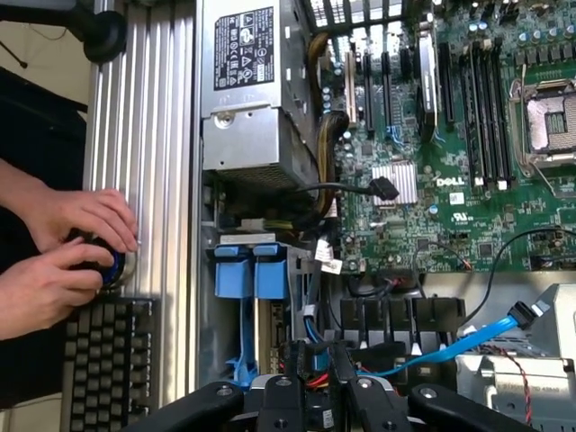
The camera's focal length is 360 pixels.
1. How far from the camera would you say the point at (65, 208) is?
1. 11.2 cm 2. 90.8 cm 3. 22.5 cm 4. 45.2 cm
4
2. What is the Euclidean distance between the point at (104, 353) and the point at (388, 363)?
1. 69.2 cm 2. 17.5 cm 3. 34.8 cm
3
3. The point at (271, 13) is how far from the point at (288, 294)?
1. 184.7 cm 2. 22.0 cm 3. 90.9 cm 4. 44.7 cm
2
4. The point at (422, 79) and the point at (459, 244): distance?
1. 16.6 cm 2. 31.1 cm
1
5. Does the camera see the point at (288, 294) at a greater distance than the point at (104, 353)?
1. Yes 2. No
2
